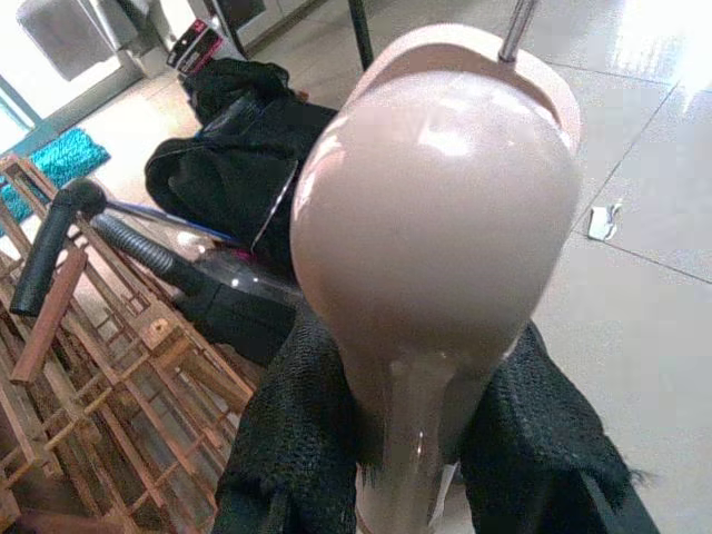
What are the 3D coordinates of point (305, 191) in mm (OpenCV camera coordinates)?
(-8, -11, 66)

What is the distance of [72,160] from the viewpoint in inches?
59.42

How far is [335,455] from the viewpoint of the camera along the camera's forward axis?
6.5 cm

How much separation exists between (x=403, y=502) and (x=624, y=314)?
32.44 inches

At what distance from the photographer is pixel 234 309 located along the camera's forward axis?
657mm

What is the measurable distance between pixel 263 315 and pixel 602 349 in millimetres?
553

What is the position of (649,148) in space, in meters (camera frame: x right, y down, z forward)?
(0.616, -0.258, 0.959)

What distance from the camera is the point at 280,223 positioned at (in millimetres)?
693

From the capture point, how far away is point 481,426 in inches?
2.85

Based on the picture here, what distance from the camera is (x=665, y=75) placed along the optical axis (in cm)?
108.1

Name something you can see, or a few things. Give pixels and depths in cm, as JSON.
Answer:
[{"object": "pink handle", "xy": [401, 435], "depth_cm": 6.4}]

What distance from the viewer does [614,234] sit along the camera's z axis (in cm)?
86.0

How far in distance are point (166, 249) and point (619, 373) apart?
2.348 feet

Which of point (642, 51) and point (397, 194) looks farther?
point (642, 51)

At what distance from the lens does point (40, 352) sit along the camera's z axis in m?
0.451

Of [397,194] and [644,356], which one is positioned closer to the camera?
[397,194]

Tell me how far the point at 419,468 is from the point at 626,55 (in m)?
1.409

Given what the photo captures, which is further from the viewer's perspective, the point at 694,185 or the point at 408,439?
the point at 694,185
